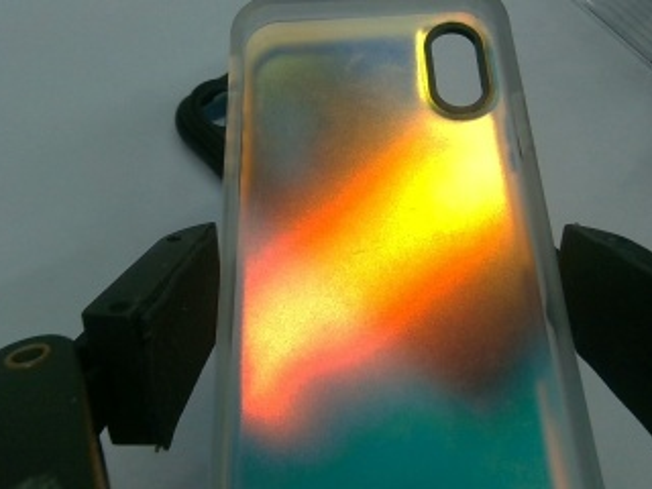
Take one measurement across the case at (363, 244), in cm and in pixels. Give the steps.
True size ≈ 6.7 cm
Edges: (223, 244), (551, 244)
Size in pixels = 551 - 223 = 328 px
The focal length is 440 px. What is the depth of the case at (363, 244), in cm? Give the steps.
Depth = focal length * true size / size in pixels = 440 * 6.7 / 328 = 9.0 cm
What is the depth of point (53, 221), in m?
0.15
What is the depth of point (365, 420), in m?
0.08
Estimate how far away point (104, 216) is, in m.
0.15
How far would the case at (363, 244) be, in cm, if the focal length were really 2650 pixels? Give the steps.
Depth = focal length * true size / size in pixels = 2650 * 6.7 / 328 = 54.1 cm
